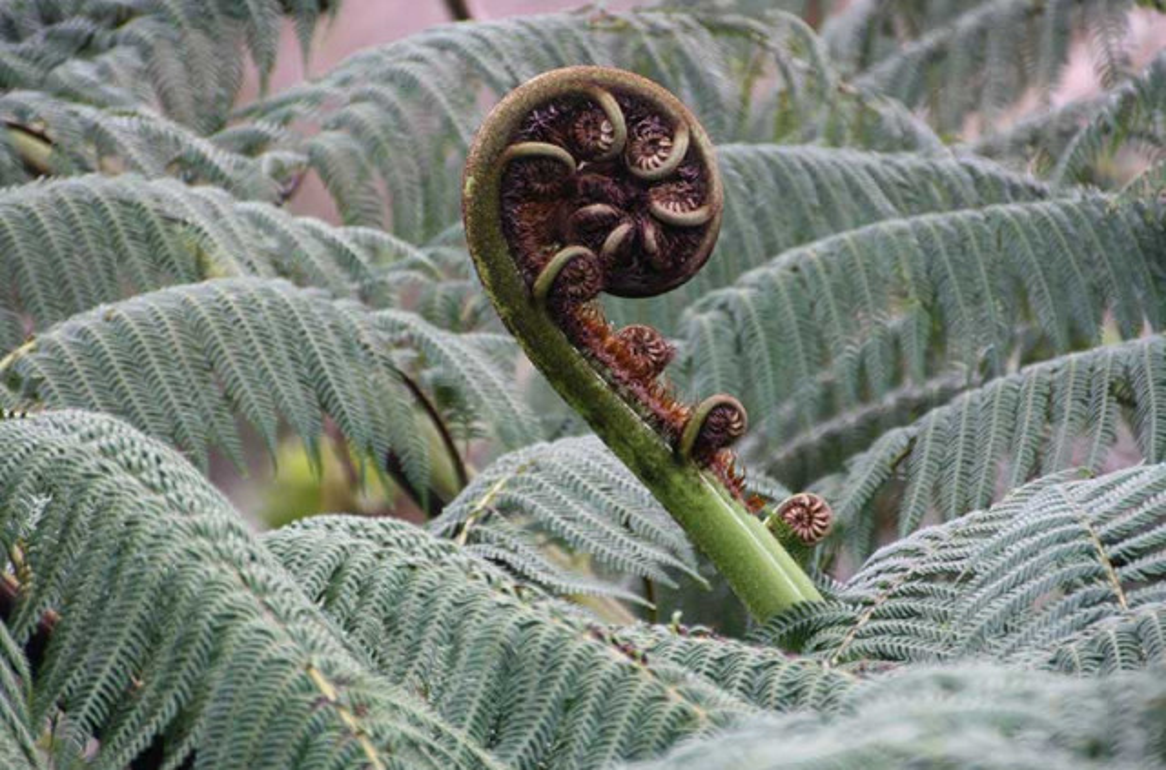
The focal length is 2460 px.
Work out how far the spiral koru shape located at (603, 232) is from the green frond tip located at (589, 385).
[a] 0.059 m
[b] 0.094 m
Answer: [a]
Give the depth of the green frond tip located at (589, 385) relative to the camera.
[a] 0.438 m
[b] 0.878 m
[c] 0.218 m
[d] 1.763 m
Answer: [b]
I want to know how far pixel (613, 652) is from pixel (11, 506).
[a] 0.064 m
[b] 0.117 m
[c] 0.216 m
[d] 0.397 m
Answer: [c]
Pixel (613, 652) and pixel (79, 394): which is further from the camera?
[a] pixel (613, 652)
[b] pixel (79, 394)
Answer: [b]
